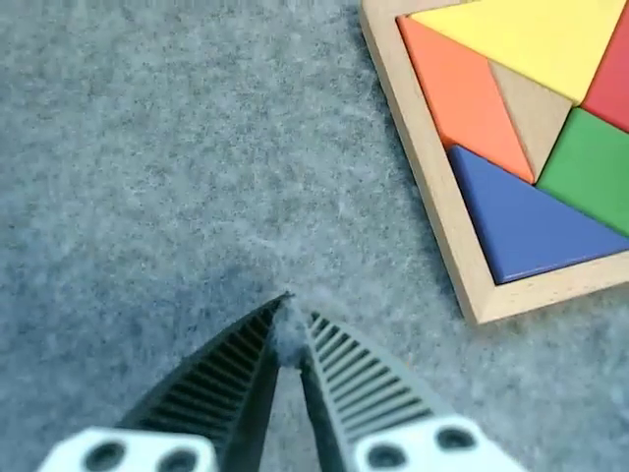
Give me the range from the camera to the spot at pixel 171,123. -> Around 156 millimetres
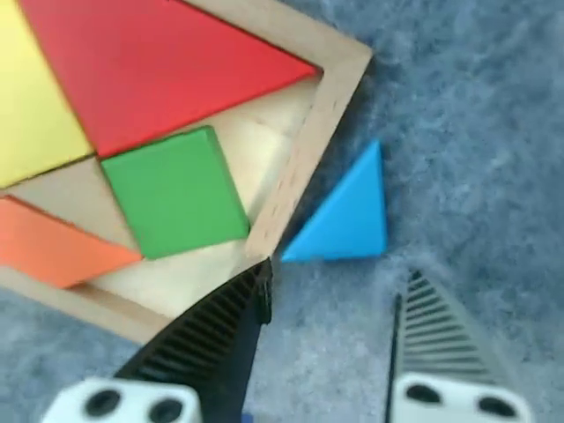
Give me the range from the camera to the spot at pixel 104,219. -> Around 130 millimetres
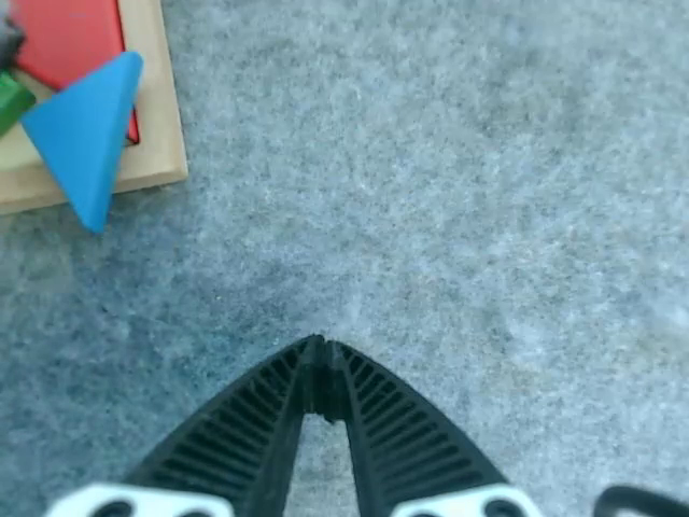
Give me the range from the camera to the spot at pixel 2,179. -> Around 131 millimetres
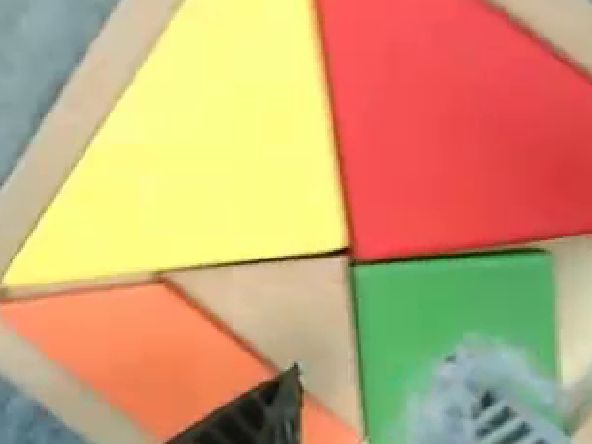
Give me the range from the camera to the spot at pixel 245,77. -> Around 158 millimetres
